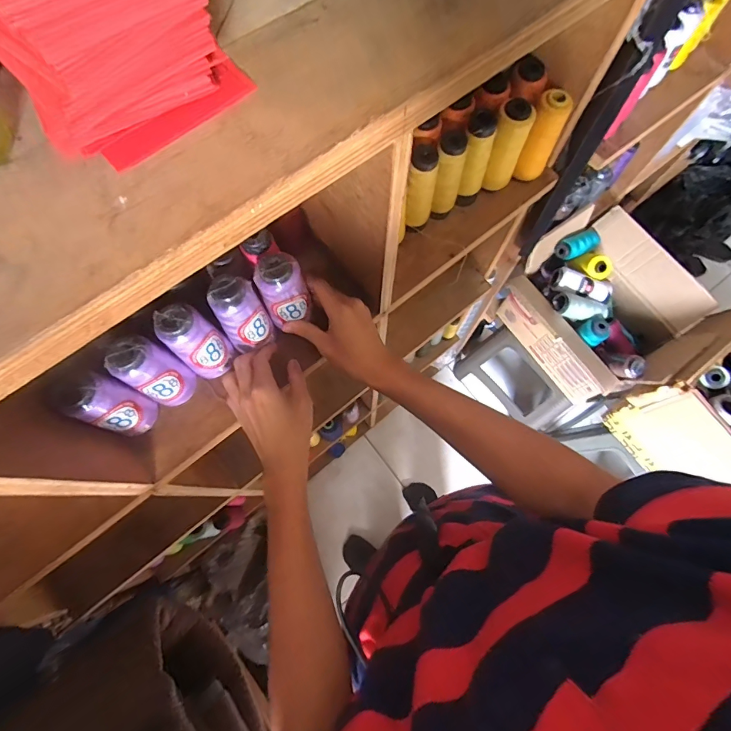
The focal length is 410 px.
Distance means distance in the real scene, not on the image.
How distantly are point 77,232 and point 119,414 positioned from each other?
238 mm

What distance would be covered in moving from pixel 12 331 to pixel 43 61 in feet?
0.393

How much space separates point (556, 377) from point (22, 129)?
1012mm

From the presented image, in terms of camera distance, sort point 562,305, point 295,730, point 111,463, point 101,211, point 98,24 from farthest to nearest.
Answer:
point 562,305, point 111,463, point 295,730, point 101,211, point 98,24

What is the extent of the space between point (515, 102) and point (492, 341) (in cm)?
94.7

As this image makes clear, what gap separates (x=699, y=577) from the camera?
21.5 centimetres

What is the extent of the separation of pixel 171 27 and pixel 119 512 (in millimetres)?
447

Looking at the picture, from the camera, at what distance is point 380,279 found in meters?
0.436

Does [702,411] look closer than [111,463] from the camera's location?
No

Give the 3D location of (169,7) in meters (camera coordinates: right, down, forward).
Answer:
(-0.093, -0.170, 0.194)

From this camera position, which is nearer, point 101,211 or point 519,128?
point 101,211

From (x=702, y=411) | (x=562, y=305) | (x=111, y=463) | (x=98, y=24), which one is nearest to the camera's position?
(x=98, y=24)

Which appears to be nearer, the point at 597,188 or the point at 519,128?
the point at 519,128

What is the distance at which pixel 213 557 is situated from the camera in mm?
1195

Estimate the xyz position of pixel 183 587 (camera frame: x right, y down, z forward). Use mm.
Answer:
(-476, 583, 1073)

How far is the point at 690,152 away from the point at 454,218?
1245 mm

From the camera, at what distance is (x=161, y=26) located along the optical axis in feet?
0.648

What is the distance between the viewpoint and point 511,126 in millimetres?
470

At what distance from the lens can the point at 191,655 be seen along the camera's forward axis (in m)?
0.526

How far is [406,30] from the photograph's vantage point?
25.8 centimetres

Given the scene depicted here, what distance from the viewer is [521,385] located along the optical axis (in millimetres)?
1534

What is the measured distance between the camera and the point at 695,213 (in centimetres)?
137.0

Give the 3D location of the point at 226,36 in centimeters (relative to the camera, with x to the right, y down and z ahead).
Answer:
(-8.6, -20.5, 25.5)
